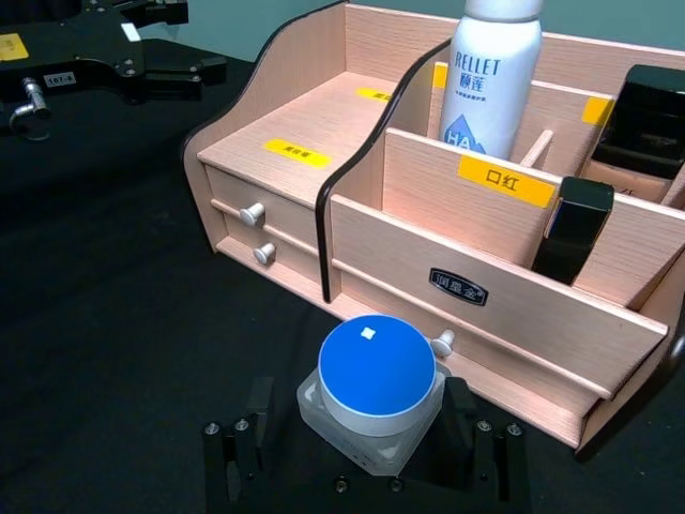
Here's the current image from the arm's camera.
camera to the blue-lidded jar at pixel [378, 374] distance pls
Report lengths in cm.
18.7
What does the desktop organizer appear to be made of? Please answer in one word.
Wood
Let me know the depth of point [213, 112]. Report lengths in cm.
51.4
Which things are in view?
In view are a desktop organizer, a container with a round top, a bottle, black-capped items, yellow labels and parts of robotic equipment.
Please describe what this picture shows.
The picture shows a robotic gripper at a small container on a dark surface, in front of a desktop organizer that holds several cosmetic items.
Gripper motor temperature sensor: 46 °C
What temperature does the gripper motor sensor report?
It reports 46 °C.
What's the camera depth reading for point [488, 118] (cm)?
22.1
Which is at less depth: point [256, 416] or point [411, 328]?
point [256, 416]
